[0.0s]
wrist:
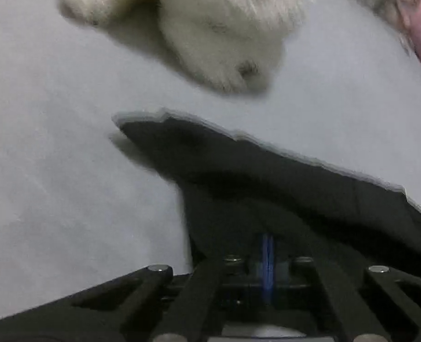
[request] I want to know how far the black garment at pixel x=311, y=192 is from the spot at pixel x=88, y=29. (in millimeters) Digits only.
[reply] 211
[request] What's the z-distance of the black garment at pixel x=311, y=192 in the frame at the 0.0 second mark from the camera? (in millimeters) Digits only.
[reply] 194
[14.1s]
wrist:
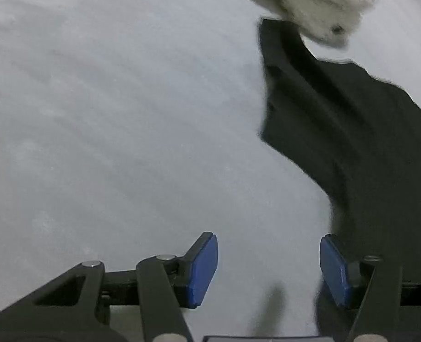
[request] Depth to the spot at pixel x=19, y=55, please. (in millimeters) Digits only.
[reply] 190
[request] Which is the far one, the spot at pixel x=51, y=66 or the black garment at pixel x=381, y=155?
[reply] black garment at pixel x=381, y=155
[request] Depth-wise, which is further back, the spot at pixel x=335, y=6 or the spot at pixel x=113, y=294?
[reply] spot at pixel x=335, y=6
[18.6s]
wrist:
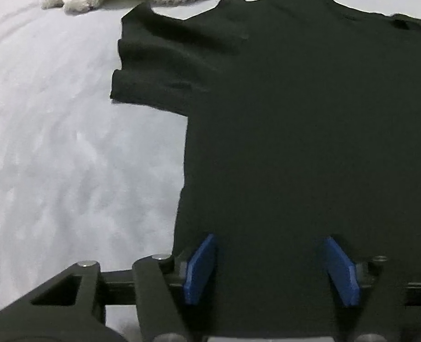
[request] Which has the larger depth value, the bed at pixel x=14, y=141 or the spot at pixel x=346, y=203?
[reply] bed at pixel x=14, y=141
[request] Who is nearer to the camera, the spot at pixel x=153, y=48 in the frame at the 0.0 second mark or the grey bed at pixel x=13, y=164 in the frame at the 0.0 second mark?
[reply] grey bed at pixel x=13, y=164 in the frame at the 0.0 second mark
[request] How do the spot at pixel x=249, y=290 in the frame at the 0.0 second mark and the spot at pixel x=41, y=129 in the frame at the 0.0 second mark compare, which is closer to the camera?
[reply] spot at pixel x=249, y=290 in the frame at the 0.0 second mark
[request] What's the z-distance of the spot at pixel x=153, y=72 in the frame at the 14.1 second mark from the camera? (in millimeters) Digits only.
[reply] 231
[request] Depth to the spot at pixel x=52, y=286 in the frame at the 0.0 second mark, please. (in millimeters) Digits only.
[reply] 130
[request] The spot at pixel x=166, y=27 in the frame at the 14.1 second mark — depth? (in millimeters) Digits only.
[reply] 261
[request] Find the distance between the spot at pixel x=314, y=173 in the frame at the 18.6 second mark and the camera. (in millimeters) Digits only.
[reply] 185
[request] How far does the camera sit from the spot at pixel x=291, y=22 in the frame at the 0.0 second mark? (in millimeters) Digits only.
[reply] 250
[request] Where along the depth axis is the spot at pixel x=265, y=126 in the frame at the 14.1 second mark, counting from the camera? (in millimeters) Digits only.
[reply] 243
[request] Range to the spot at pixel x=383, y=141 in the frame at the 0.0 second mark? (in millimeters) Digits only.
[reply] 365
